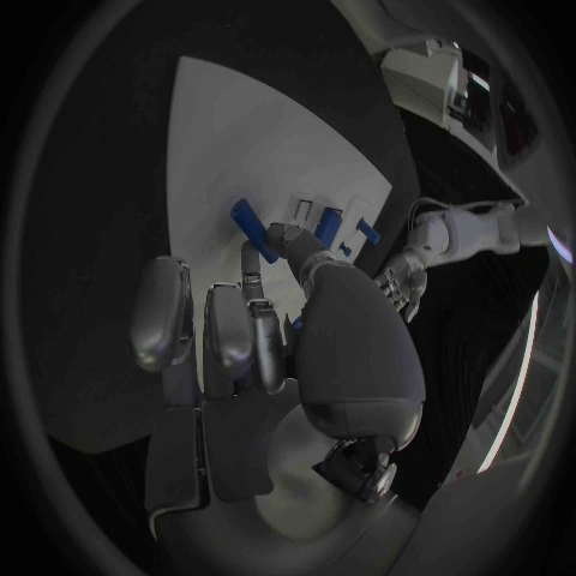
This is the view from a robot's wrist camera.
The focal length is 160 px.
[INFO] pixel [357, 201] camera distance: 10.1 in.
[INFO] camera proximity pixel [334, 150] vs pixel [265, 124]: Pixel [265, 124].
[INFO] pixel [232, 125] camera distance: 3.7 in.
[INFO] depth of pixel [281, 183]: 6.0 in.
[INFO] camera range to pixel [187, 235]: 4.9 in.
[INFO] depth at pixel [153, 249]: 4.3 in.
